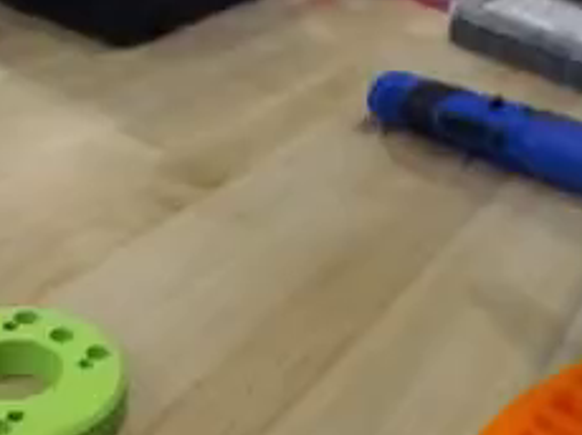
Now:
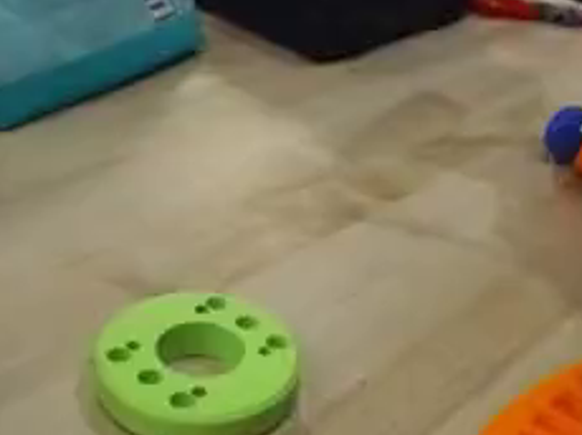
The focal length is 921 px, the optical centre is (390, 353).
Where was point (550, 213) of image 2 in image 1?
[375, 187]
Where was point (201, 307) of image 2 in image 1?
[9, 323]
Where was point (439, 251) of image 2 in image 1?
[264, 237]
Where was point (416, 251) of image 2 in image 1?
[240, 239]
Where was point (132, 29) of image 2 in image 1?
out of view
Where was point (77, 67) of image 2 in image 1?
out of view
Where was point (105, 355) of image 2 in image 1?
out of view
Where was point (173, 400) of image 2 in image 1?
out of view
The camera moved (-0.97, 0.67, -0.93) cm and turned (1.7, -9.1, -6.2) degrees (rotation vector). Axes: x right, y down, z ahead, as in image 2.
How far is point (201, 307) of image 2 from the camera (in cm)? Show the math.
In image 1: (9, 323)
Lens distortion: small
With the camera's turn undone = (9, 323) rotated by (-1.7, 9.1, 6.2) degrees = (175, 320)
Disparity in x = 175 − 201 = -26 px
Pixels from centre = 175 − 390 = -215 px
Depth = (focal length × move right − pixels from centre × move ahead) / disparity = (921 × (-0.97) − (-215) × (-0.93)) / (-26) = (-893.37 − 199.95) / (-26) = -1093.32 / (-26) = 42.1 cm
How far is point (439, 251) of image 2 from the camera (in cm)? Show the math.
In image 1: (264, 237)
Lens distortion: small
With the camera's turn undone = (264, 237) rotated by (-1.7, 9.1, 6.2) degrees = (423, 261)
Disparity in x = 423 − 439 = -16 px
Pixels from centre = 423 − 390 = 33 px
Depth = (focal length × move right − pixels from centre × move ahead) / disparity = (921 × (-0.97) − 33 × (-0.93)) / (-16) = (-893.37 − (-30.69)) / (-16) = -862.68 / (-16) = 53.9 cm
